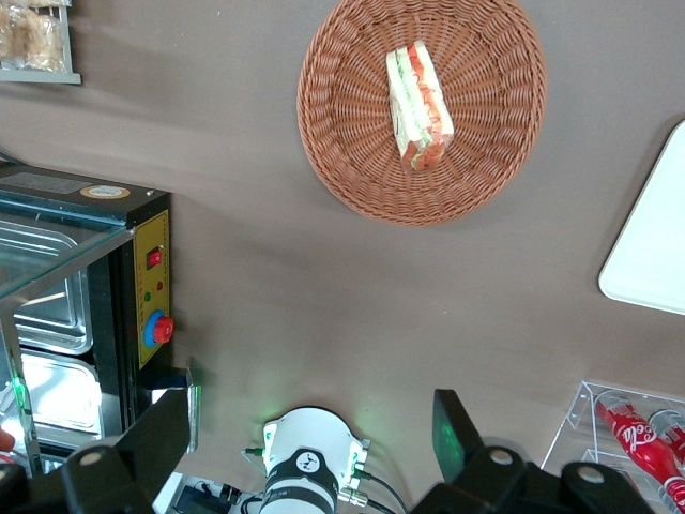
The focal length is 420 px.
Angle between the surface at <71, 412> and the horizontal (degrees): 0°
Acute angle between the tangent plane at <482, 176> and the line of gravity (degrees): 44°
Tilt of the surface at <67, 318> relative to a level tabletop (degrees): 5°
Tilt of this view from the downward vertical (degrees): 23°
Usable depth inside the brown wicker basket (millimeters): 45 mm
